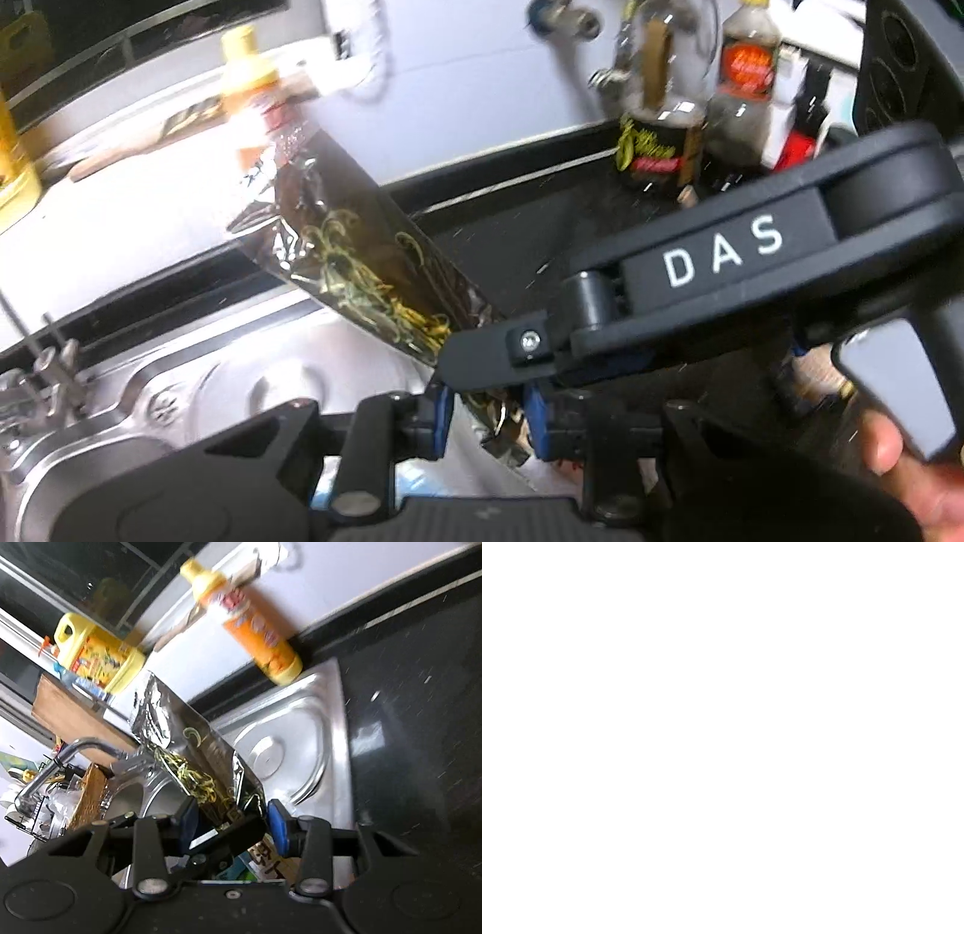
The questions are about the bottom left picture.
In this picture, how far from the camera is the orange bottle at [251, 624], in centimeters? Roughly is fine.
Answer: I'd estimate 36 centimeters.
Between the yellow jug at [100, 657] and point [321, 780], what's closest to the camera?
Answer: Point [321, 780] is closer to the camera.
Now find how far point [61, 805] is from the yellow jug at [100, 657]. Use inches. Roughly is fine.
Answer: My estimate is 25 inches.
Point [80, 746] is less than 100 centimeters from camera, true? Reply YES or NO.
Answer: YES
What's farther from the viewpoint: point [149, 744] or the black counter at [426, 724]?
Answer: The black counter at [426, 724] is the farther one.
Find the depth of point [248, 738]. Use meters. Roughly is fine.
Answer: 0.47 meters or so.
